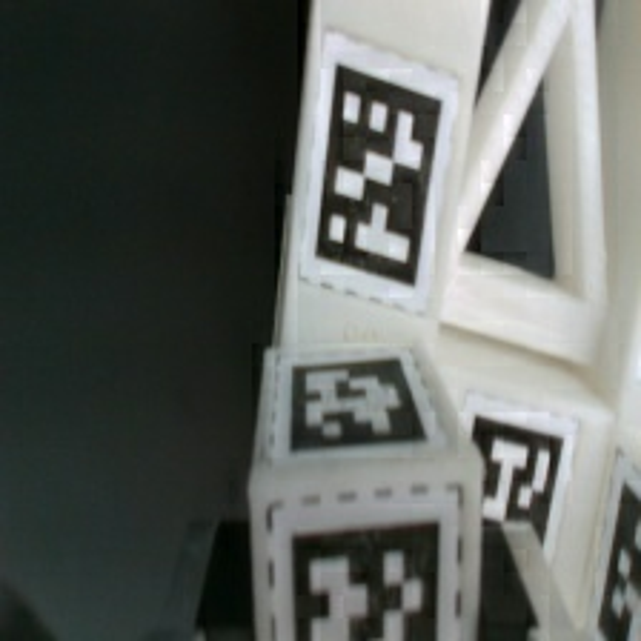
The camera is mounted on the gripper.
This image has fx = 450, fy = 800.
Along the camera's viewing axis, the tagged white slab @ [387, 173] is 4 in out.
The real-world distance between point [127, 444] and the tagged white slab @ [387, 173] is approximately 5 in.
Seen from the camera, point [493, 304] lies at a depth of 4 in.
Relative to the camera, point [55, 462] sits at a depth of 7 in.
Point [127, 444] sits 7 in from the camera.
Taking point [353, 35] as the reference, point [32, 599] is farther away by 4 in.
